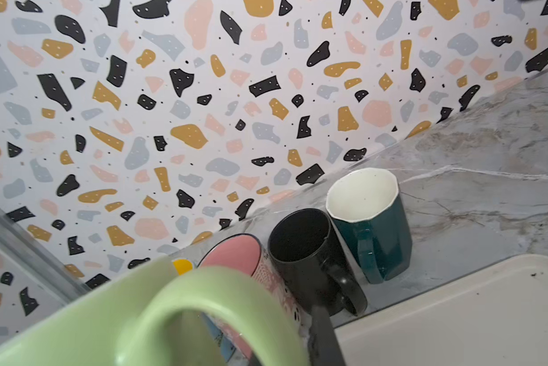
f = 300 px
Would a leftward swipe starting at the dark teal mug at (365, 202), as seen by the camera, head toward the pink mug at (240, 252)?
a: yes
b: no
Answer:
a
Which side of the pink mug at (240, 252) needs a block so the dark teal mug at (365, 202) can't slide sideways into it, left or right, from the camera's view?
a: left
b: right
Answer:
b
